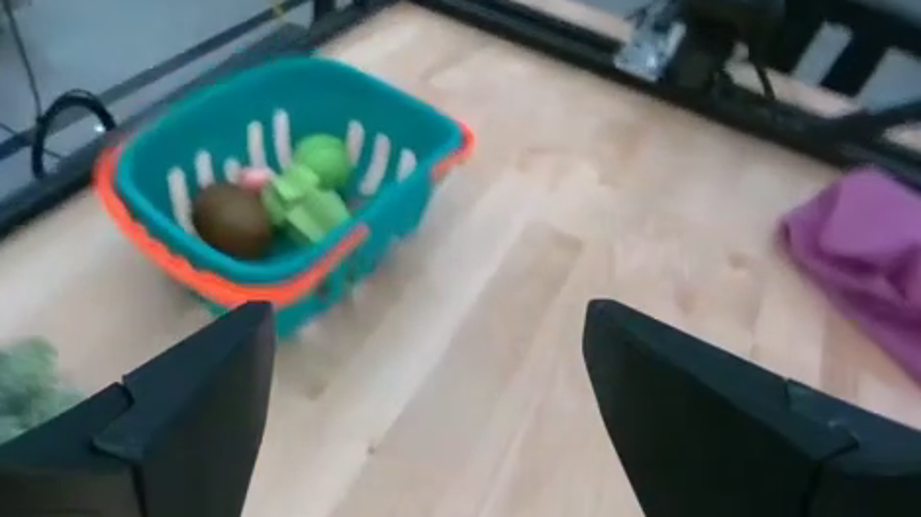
Given the gripper's current pointing direction, how far ahead of the fingertips is the green ball located at (x=322, y=155) (cm)? Just the number.
39.0
Check: the green ball located at (x=322, y=155) lies to the left of the end effector? (Y/N)
Y
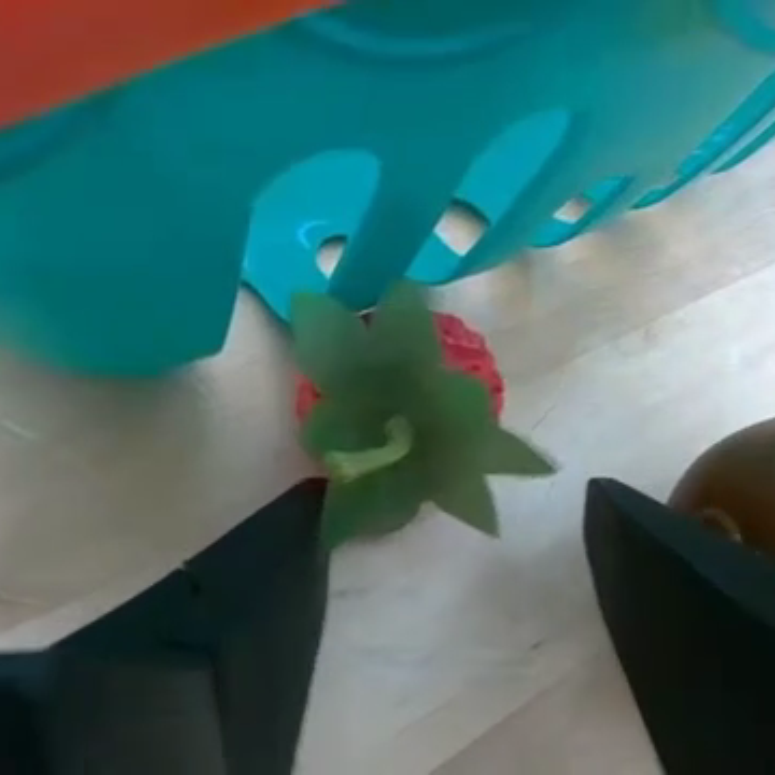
Check: the teal tupperware located at (x=76, y=233) lies to the left of the end effector? (Y/N)
Y
